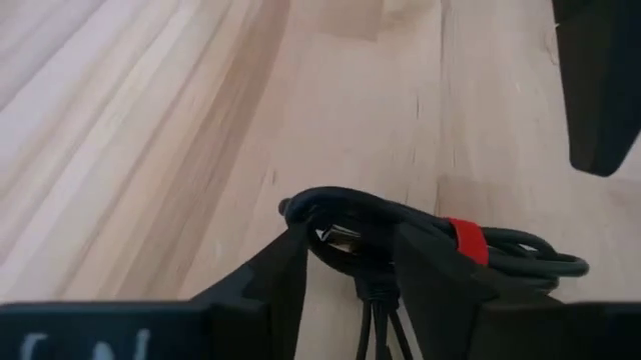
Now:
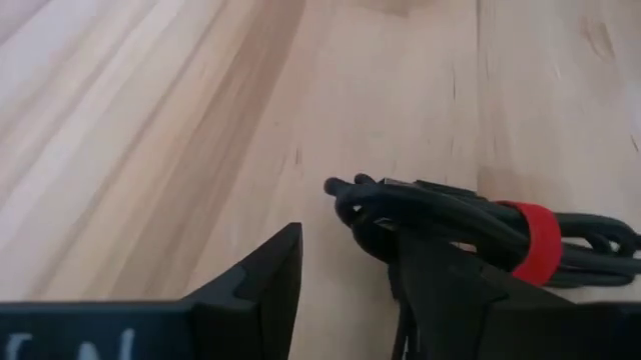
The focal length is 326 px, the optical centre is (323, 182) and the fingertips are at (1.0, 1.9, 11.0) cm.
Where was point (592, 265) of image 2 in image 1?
[526, 269]
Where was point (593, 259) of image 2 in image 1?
[526, 263]
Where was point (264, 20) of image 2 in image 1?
[247, 53]
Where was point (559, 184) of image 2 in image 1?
[513, 191]
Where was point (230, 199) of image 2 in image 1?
[215, 217]
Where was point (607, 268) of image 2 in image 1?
[538, 272]
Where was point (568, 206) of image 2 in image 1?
[521, 211]
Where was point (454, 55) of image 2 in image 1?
[418, 75]
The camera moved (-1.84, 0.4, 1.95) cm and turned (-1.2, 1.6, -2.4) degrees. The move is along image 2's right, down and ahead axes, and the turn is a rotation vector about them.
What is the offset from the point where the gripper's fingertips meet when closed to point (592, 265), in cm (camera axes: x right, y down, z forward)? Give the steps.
Match in image 1: (526, 269)
Lens distortion: small
With the camera's turn undone = (526, 269) rotated by (1.2, -1.6, 2.4) degrees = (509, 268)
Shift in x = 509 - 592 = -83 px
Pixels from centre = 509 - 323 = 186 px
Depth = (focal length × move right - pixels from centre × move ahead) / shift = (326 × (-1.84) - 186 × 1.95) / (-83) = (-599.84 - 362.7) / (-83) = -962.54 / (-83) = 11.6 cm
Right of the camera = (x - centre x) × depth / focal length = (592 - 323) × 11.6 / 326 = 9.6 cm
Down from the camera = (y - centre y) × depth / focal length = (265 - 182) × 11.6 / 326 = 3.0 cm
From the fingertips = (right, down, depth) - fingertips = (9.6, 3.0, 11.6) - (1.0, 1.9, 11.0) = (8.6, 1.1, 0.6) cm
Between the fingers? no
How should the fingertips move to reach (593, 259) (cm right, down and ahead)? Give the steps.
Match in image 1: (526, 263)
Lens distortion: small
With the camera's turn undone = (526, 263) rotated by (1.2, -1.6, 2.4) degrees = (509, 263)
Shift in x = 509 - 593 = -84 px
Pixels from centre = 509 - 323 = 186 px
Depth = (focal length × move right - pixels from centre × move ahead) / shift = (326 × (-1.84) - 186 × 1.95) / (-84) = (-599.84 - 362.7) / (-84) = -962.54 / (-84) = 11.5 cm
Right of the camera ≈ 9.7 cm
Down from the camera ≈ 2.7 cm
From the fingertips = (right, down, depth) - fingertips = (9.7, 2.7, 11.5) - (1.0, 1.9, 11.0) = (8.7, 0.8, 0.5) cm
Between the fingers? no
